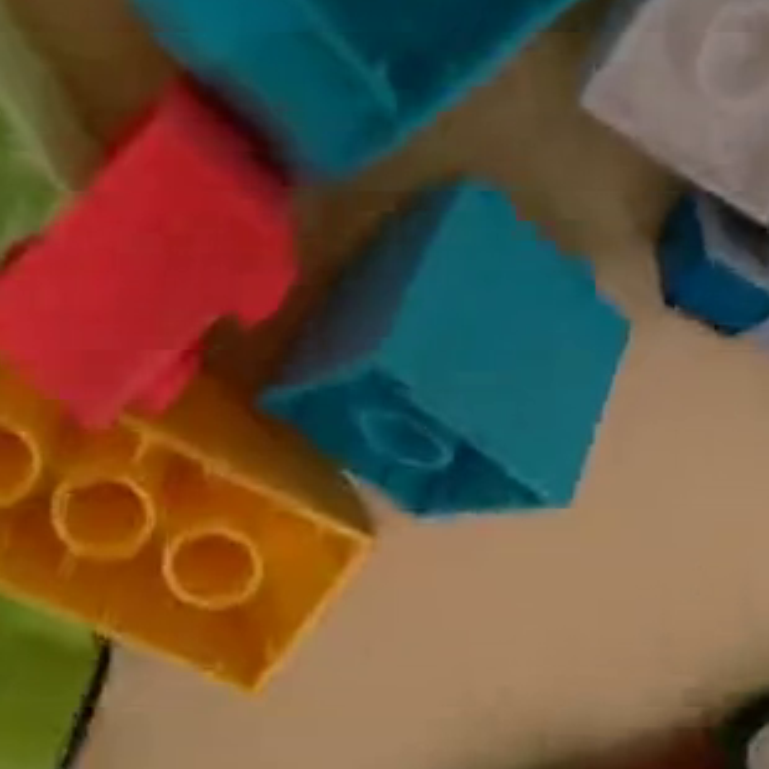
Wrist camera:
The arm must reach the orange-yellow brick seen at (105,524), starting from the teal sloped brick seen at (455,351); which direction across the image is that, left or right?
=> left
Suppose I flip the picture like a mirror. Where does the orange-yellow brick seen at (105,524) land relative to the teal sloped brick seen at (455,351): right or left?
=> right
